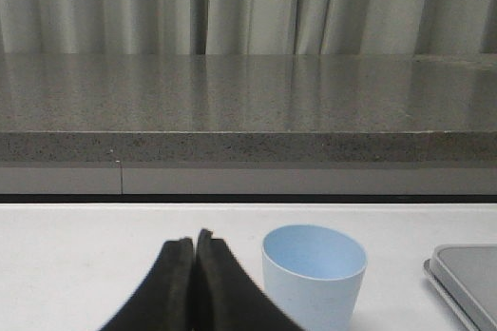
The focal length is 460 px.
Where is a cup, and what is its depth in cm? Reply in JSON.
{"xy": [314, 264], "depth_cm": 38.6}
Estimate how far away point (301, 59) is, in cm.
106.3
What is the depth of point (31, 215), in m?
0.57
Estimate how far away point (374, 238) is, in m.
0.52
